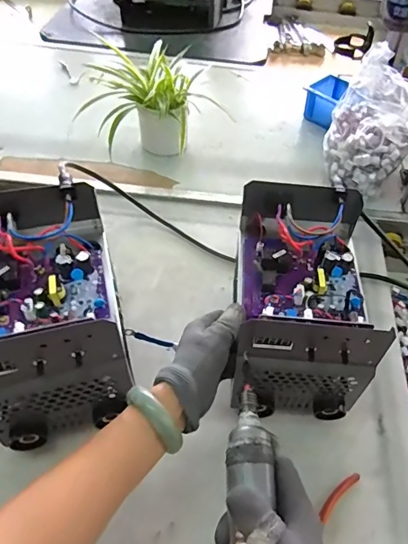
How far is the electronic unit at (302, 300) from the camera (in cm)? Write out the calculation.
Endpoints: (320, 186), (322, 420)
True size ≈ 28.1 cm
Apparent size = √((322 - 320)² + (420 - 186)²) = 234 px
Focal length ≈ 450 px
Depth = focal length × true size / apparent size = 450 × 28.1 / 234 = 54.0 cm
